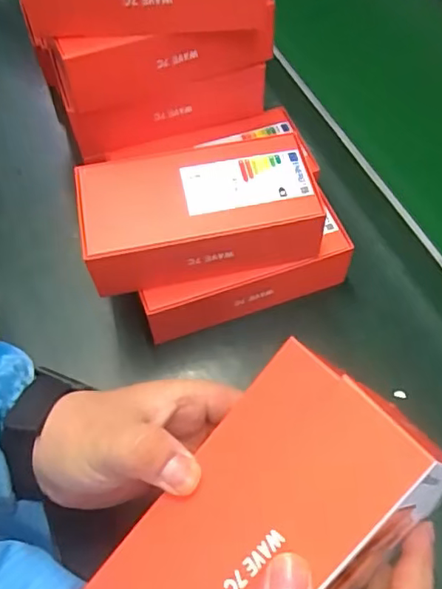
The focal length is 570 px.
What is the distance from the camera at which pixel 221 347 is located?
0.501 metres

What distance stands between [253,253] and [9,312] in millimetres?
229

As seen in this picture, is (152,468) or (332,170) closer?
(152,468)

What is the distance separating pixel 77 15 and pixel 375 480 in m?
0.387

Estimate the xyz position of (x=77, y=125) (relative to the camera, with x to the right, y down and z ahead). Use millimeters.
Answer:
(-125, -148, 504)

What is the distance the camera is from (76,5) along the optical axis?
432 millimetres

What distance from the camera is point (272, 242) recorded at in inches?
17.40

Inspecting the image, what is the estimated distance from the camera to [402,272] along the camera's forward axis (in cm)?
53.9

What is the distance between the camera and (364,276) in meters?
0.524

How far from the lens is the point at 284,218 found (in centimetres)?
42.7

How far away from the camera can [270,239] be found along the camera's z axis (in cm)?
43.8

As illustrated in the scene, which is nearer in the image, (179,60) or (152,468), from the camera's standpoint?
(152,468)

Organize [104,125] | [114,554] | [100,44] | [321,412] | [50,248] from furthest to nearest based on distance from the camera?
[50,248] → [104,125] → [100,44] → [114,554] → [321,412]

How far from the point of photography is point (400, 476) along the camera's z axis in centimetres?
24.2

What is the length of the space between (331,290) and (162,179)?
18.7 cm

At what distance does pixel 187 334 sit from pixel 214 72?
0.233 metres

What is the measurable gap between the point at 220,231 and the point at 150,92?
6.62 inches

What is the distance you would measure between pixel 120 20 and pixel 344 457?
0.362 metres

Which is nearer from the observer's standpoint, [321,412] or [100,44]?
[321,412]

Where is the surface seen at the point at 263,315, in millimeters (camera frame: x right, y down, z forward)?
(38, 18, 506)

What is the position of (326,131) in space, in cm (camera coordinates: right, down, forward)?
(11.4, -17.5, 60.8)

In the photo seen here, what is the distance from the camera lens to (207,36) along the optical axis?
462 millimetres

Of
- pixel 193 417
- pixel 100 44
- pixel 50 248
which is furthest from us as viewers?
pixel 50 248
